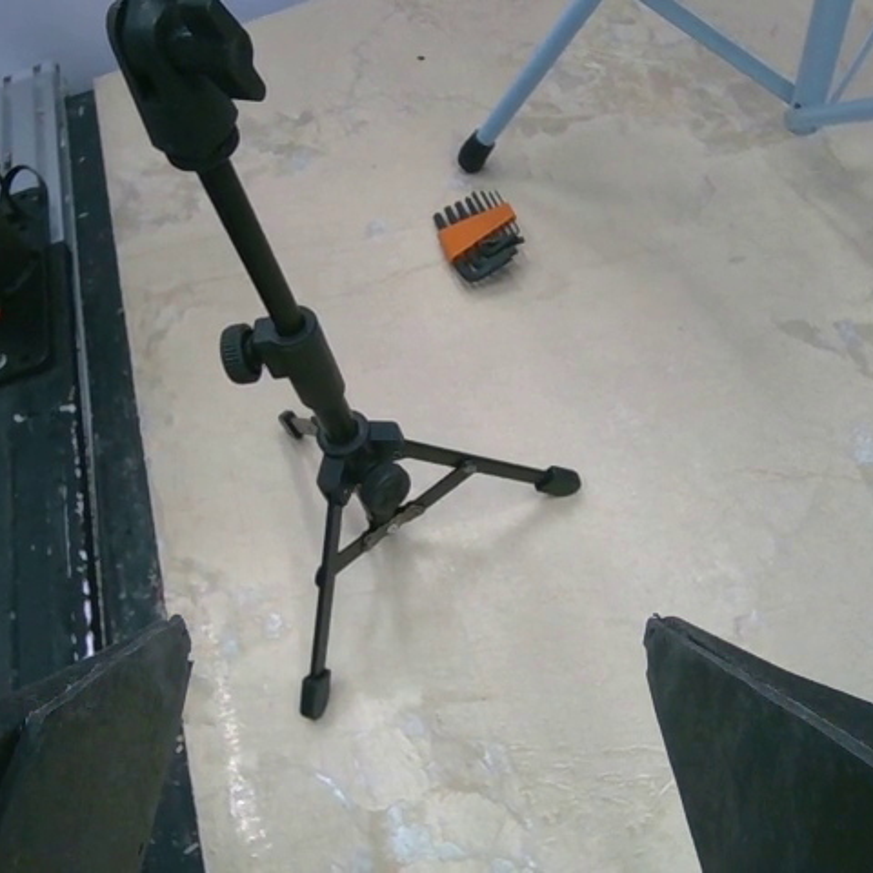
Along the tool axis, the tripod sits beyond the tool tip by 0.112 m.
Compared with the jaws, the tripod is off to the left.
